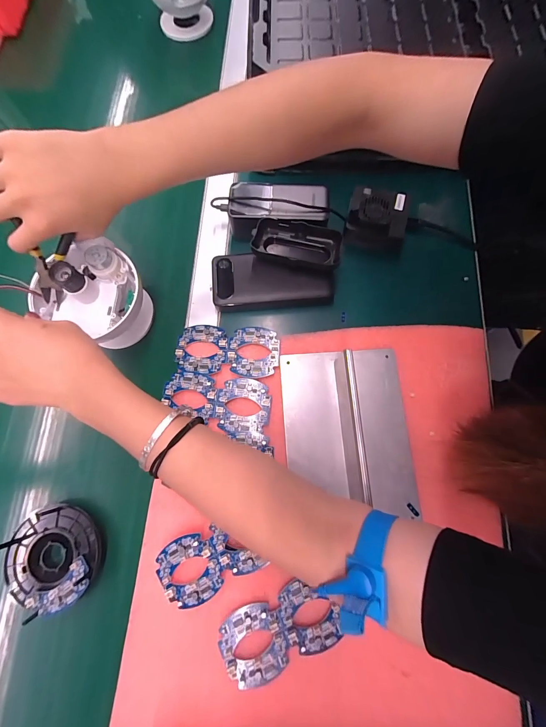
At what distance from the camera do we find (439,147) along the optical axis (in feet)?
0.80

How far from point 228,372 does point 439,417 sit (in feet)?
0.86

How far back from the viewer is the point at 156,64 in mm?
573

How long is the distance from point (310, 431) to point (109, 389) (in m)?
0.22

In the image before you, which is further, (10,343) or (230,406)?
(230,406)

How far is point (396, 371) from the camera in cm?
37.0

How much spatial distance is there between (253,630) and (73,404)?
278mm

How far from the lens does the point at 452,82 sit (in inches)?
8.73

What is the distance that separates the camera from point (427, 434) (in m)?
0.36

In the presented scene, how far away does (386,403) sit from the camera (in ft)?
1.18

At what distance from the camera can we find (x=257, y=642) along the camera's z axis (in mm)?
302

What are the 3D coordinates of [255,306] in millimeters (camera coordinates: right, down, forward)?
(-23, -75, 394)

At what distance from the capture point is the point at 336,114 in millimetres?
245

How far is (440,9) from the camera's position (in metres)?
0.40

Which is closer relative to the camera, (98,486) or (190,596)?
(190,596)

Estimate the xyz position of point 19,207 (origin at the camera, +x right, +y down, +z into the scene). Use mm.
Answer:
(-213, -132, 254)

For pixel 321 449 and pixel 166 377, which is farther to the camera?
pixel 166 377

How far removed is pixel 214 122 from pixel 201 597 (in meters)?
0.44

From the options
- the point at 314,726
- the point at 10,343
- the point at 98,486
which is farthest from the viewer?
the point at 98,486

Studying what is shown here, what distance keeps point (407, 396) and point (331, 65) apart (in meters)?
0.33

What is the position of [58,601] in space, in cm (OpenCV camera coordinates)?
(-21.8, 24.2, 30.7)

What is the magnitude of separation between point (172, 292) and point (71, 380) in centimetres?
23.4

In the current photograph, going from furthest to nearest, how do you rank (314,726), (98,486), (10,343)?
(98,486), (314,726), (10,343)
